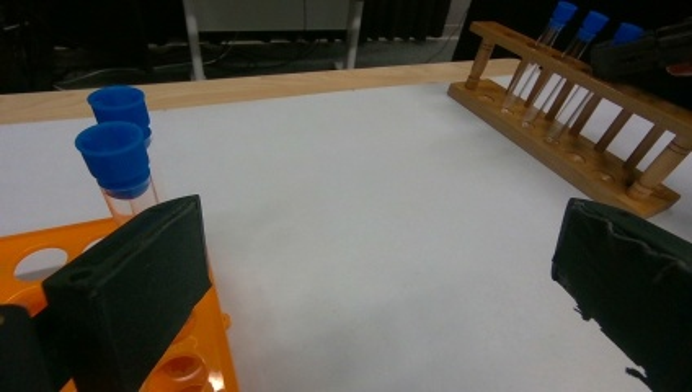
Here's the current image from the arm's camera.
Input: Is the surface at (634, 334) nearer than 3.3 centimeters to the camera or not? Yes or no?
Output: No.
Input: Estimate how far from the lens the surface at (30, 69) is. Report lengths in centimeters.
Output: 126 centimeters.
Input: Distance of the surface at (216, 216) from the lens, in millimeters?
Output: 242 millimeters.
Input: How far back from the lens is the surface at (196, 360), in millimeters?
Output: 126 millimeters.
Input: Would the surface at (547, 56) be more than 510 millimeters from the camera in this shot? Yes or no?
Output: No.
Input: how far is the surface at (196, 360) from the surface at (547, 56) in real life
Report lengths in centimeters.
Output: 36 centimeters.
